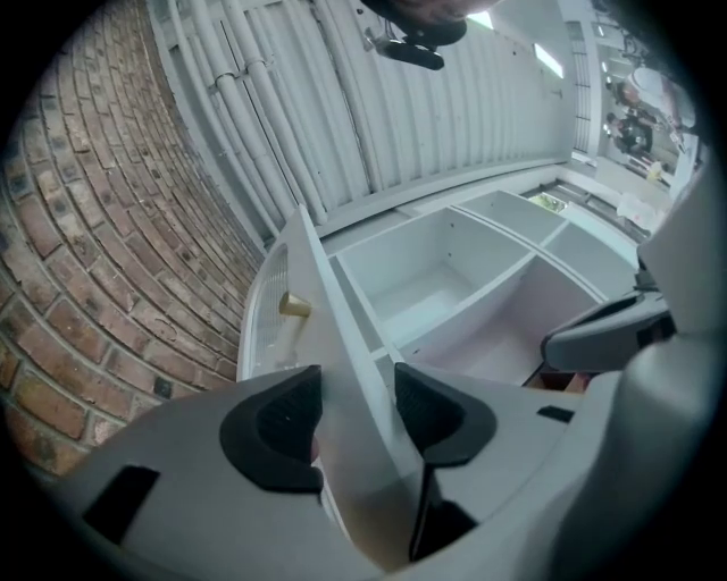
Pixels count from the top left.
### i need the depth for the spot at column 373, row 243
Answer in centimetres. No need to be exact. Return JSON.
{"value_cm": 49}

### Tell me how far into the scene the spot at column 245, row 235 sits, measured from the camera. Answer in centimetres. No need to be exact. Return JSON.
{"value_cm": 83}

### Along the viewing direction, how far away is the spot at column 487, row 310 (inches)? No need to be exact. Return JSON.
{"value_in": 13}

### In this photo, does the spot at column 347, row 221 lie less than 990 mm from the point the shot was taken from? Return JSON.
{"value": false}

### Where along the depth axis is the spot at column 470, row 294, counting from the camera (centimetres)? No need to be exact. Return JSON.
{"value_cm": 53}

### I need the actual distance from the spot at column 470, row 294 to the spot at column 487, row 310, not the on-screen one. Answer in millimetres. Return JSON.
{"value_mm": 218}

